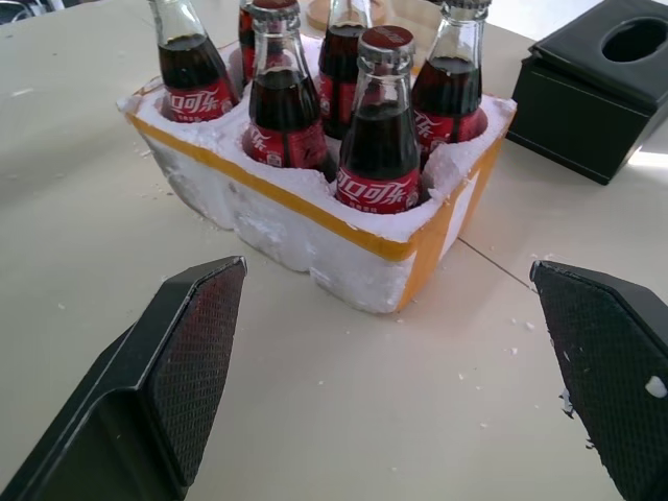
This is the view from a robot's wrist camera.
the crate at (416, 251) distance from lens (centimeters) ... 24
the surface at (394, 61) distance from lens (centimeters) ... 20
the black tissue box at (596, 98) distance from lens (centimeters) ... 37
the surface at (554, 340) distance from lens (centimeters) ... 9
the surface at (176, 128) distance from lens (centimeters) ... 28
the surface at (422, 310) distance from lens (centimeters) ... 31
